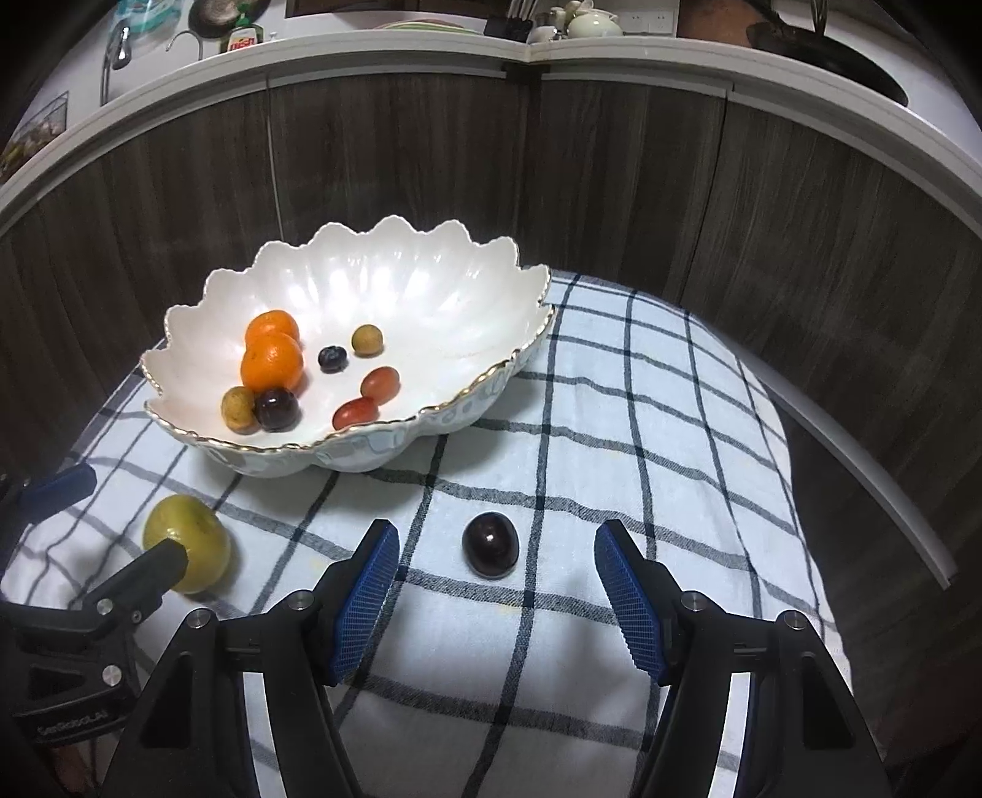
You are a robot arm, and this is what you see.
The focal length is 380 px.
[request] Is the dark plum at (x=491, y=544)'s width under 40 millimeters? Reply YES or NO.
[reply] YES
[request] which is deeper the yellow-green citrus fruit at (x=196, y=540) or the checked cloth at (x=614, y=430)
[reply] the checked cloth
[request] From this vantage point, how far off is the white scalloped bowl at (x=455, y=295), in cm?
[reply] 30.4 centimeters
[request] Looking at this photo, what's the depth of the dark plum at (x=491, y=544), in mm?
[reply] 152 millimeters
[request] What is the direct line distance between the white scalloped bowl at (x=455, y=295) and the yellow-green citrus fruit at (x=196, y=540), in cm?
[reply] 26.1 centimeters
